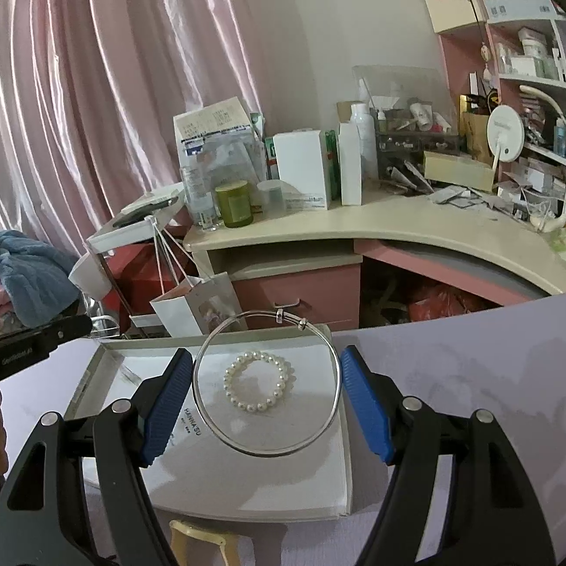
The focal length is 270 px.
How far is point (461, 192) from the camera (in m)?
0.546
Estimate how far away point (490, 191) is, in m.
0.525
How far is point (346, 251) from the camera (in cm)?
61.6
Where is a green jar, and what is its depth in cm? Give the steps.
Position in the image: (232, 195)
Edges: (230, 182), (240, 226)
Span in pixels = sqrt((240 - 230)^2 + (226 - 182)^2) = 45 px
True span ≈ 10.3 cm
Distance = focal length * true span / span in pixels = 270 * 10.3 / 45 = 61.8 cm
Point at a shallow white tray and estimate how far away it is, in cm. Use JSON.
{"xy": [198, 478], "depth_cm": 18.1}
